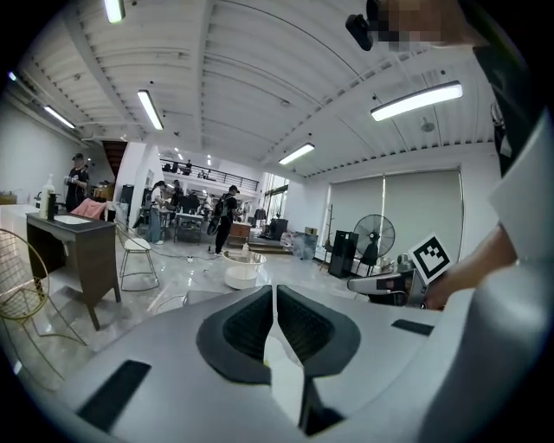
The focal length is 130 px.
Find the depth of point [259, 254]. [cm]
Somewhere near 188.4 centimeters.
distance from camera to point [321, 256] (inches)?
Somewhere near 143.3 inches.
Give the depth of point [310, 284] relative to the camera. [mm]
About 2085 millimeters from the camera.
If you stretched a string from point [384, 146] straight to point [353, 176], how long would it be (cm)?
About 115.2 centimeters apart.
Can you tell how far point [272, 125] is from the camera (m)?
Close to 2.189 meters.
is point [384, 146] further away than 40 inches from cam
yes
